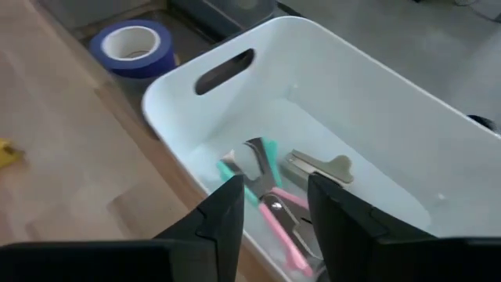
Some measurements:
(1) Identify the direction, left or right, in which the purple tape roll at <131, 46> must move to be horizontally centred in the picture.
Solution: right
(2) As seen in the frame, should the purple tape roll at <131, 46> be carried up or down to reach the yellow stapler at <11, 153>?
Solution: down
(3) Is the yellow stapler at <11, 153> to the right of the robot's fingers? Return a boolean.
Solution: False
